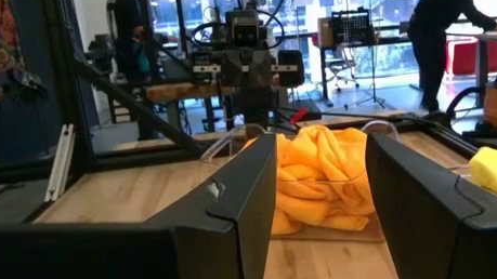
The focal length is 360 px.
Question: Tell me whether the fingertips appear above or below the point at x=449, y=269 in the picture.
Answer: above

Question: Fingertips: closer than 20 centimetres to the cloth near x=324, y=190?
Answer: no

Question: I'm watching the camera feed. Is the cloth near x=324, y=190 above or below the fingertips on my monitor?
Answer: below

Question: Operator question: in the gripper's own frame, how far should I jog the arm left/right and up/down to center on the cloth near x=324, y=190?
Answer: right by 2.1 centimetres, down by 21.1 centimetres

